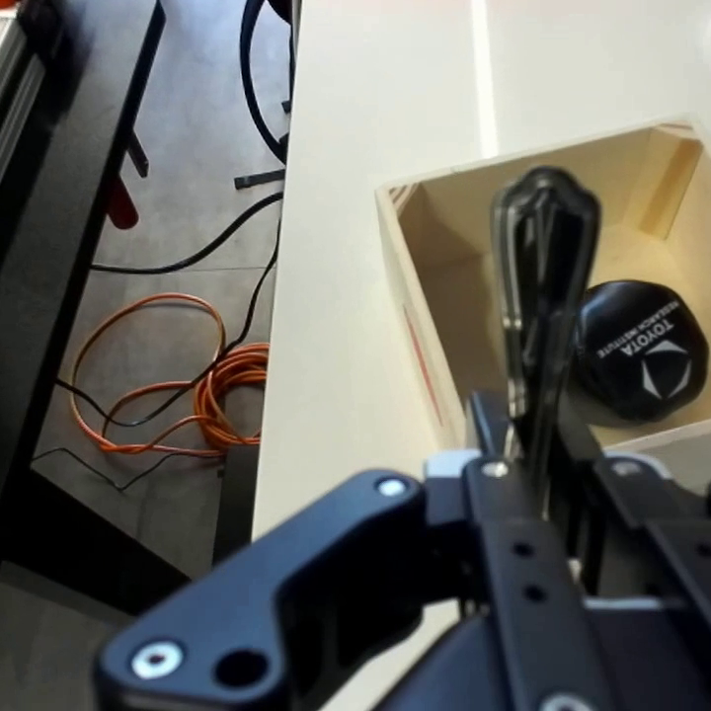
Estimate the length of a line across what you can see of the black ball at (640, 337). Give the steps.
Actual span ≈ 5.1 cm
Opposite edges: (640, 281), (640, 423)
Span in pixels = 423 - 281 = 142 px
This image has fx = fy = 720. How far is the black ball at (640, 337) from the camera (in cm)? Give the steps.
Distance = focal length · actual span / span in pixels = 720 · 5.1 / 142 = 25.9 cm
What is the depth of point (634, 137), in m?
0.29
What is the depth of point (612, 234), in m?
0.33
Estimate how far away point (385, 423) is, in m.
0.30
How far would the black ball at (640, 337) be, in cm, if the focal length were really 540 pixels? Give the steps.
Distance = focal length · actual span / span in pixels = 540 · 5.1 / 142 = 19.4 cm
